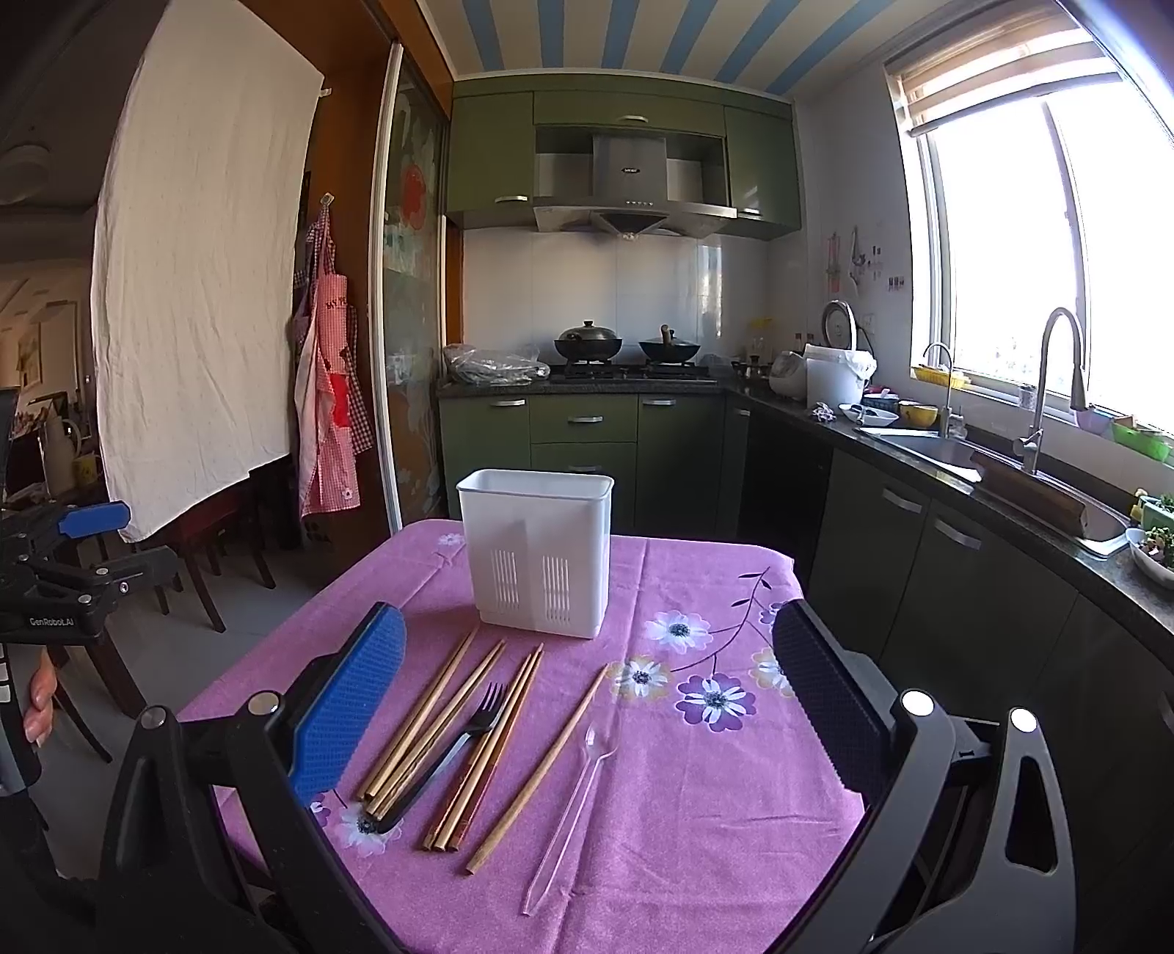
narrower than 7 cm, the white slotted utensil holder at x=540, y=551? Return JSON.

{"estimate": false}

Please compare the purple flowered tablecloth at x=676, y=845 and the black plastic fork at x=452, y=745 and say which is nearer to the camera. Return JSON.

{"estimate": "purple flowered tablecloth"}

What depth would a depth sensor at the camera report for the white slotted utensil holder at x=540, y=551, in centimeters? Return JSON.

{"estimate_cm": 41.8}

